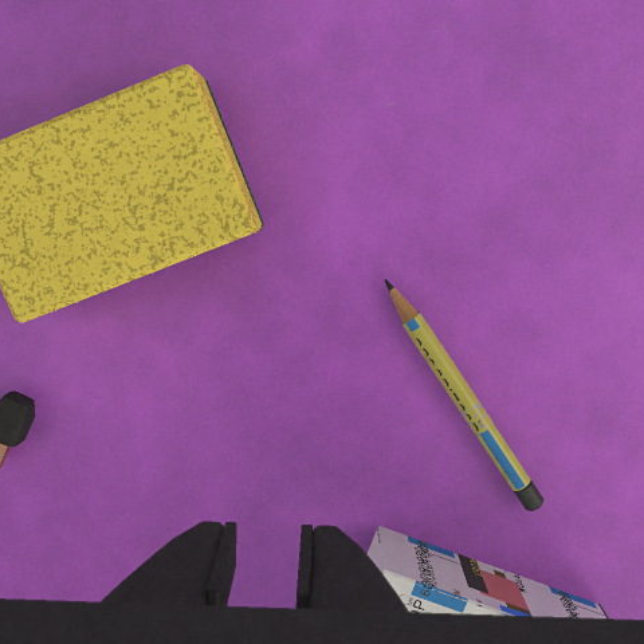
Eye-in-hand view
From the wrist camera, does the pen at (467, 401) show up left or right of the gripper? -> Going by the photo, right.
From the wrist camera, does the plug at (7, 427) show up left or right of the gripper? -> Going by the photo, left.
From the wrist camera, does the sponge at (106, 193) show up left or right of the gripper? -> Going by the photo, left.
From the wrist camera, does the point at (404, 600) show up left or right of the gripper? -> Going by the photo, right.
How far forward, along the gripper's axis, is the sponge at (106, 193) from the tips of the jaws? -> Approximately 4 in.
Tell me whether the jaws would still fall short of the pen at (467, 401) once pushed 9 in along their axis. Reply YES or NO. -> NO
